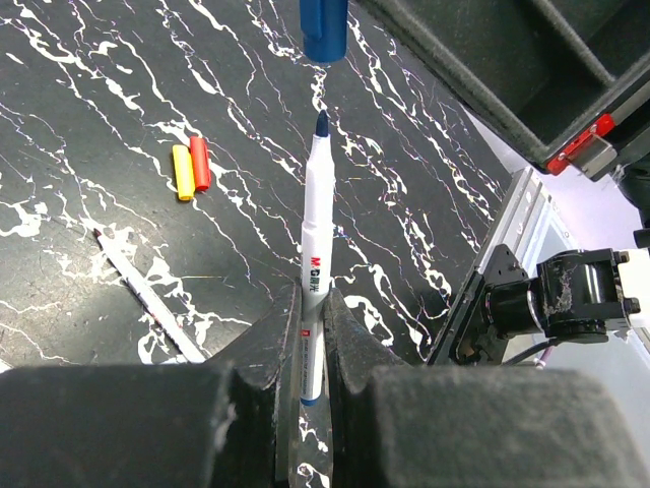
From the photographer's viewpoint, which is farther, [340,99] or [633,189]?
[340,99]

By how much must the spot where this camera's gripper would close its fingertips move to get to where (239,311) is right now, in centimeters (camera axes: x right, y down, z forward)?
(-5.9, 3.1, 15.7)

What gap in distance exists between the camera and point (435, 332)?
16.65 inches

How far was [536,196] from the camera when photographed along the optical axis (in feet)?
2.101

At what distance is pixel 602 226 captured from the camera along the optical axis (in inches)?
25.21

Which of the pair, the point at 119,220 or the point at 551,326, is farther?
the point at 551,326

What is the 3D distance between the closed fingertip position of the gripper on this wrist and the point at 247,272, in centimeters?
17.9

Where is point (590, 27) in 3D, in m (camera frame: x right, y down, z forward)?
(0.071, -0.057, 0.103)

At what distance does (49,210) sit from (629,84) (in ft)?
0.966

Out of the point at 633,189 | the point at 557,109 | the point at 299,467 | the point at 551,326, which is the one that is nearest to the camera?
the point at 557,109

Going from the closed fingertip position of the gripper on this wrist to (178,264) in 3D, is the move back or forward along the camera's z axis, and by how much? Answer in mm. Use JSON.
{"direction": "forward", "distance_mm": 141}

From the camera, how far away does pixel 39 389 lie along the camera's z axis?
0.033 metres

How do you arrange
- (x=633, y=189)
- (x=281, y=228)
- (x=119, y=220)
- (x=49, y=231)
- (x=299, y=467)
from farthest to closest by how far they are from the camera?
1. (x=281, y=228)
2. (x=299, y=467)
3. (x=119, y=220)
4. (x=49, y=231)
5. (x=633, y=189)

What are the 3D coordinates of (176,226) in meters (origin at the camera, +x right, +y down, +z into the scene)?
(-0.106, -0.015, 0.297)

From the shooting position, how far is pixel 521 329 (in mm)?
443

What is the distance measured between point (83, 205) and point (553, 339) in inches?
17.46

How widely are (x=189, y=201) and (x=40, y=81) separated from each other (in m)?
0.126

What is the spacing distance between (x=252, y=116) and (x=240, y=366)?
32.4 cm

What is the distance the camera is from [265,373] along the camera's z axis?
7.3 cm

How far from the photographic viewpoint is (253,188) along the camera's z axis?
34.4cm

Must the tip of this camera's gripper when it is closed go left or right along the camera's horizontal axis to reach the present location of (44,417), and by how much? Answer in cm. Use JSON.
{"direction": "left", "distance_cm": 2.0}

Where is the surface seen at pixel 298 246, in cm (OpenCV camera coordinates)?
(-1.7, 0.0, 35.4)

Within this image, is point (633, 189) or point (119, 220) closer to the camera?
point (633, 189)

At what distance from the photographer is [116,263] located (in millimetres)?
263

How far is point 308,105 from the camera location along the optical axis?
0.410m

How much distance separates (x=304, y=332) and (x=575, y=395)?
0.118 meters

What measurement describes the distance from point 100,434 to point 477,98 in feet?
0.337
